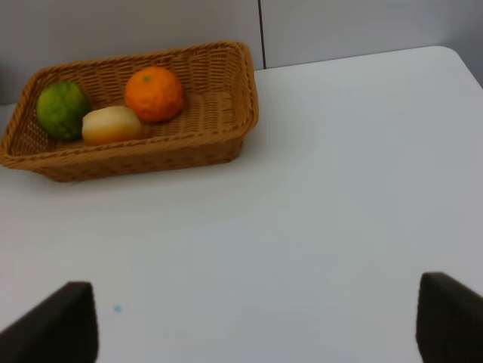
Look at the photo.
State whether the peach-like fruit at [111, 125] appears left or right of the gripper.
Left
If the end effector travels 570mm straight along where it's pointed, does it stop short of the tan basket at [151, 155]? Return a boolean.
False
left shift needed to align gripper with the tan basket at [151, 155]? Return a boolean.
True
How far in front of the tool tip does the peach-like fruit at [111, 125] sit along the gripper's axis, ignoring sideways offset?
393mm
